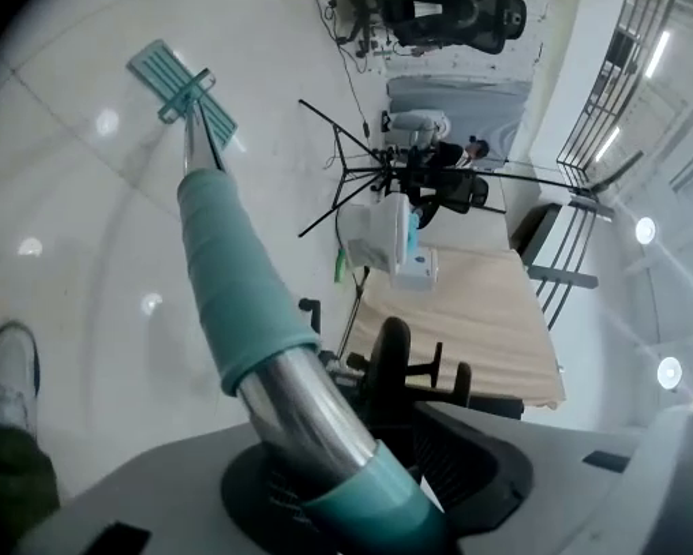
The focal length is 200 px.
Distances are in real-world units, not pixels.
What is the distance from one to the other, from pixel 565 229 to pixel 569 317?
4.905ft

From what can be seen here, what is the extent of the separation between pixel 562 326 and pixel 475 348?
5.262 feet

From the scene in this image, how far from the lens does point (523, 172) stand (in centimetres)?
250.5

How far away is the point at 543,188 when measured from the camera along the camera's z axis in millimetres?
2232

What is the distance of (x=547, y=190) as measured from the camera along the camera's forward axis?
2.20m

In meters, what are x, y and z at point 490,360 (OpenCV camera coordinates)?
(0.989, 0.574, 1.140)

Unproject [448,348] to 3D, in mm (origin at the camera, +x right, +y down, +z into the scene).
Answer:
(708, 498, 1275)

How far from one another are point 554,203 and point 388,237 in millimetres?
3479

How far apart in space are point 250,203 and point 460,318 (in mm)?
1538

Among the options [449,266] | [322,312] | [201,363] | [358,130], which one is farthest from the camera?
[449,266]

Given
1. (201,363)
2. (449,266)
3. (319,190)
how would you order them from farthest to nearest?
1. (449,266)
2. (319,190)
3. (201,363)

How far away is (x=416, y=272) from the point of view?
4.115ft

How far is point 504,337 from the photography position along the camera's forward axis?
4.066 ft

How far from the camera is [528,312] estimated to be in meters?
1.34

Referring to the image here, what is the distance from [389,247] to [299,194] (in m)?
0.57

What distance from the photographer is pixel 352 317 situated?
1.61 meters

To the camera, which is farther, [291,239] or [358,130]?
[358,130]

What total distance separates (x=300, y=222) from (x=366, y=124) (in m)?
1.21

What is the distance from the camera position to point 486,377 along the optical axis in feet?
3.49

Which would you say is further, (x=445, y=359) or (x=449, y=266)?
(x=449, y=266)

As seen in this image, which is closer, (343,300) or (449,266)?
(343,300)

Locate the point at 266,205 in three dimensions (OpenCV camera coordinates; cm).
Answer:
(-28.7, -25.8, 71.8)

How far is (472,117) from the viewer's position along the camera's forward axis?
6.405 feet
